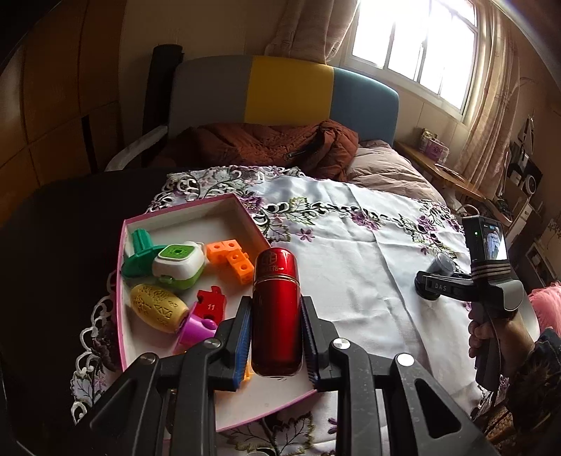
Q1. Measure the pink box @ (x=121, y=281) to the red bottle @ (x=276, y=309), straight line. A rough figure will do.
A1. Roughly 8 in.

Q2. Can you tell if the spot at (x=139, y=160) is more than 10 in away from the camera?
A2. Yes.

Q3. How far is the red bottle @ (x=276, y=309) from where the picture was taken? A rough figure will do.
A3. Roughly 4 in.

Q4. Is the pink box @ (x=121, y=281) more than 5 in from where the picture was taken?
A4. Yes.

Q5. Is the gap between the camera and the spot at (x=190, y=222) smaller than 24 in?
A5. Yes.

Q6. I want to know how far the spot at (x=190, y=222) is from the spot at (x=139, y=160). A rough figure will do.
A6. Roughly 27 in.

Q7. The spot at (x=225, y=182) or the spot at (x=391, y=338): which one is farther away from the camera?
A7. The spot at (x=225, y=182).

